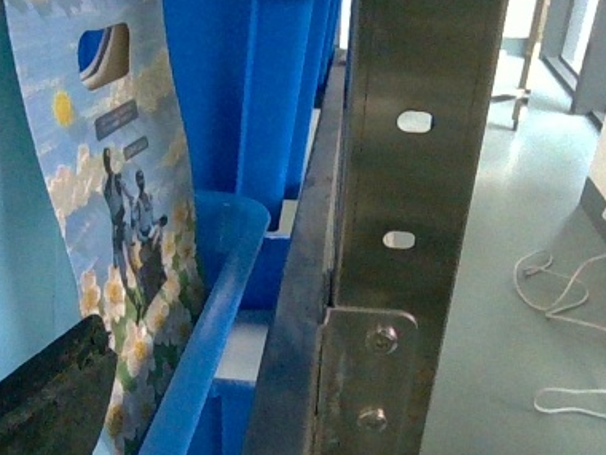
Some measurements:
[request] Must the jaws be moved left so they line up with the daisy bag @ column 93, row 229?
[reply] Yes
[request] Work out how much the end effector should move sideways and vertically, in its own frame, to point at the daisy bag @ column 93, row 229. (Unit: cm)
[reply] In the gripper's own frame, pointing the fingers straight at the daisy bag @ column 93, row 229 calls for a shift of 9 cm to the left and 4 cm down.
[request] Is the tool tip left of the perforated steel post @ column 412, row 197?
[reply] Yes
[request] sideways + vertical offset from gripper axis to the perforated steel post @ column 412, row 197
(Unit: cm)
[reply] It's 2 cm to the right and 5 cm down in the gripper's frame.
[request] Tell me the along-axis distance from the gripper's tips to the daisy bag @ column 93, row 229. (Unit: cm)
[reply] Roughly 10 cm.
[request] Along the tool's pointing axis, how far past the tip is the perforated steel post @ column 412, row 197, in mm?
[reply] Around 129 mm to go.
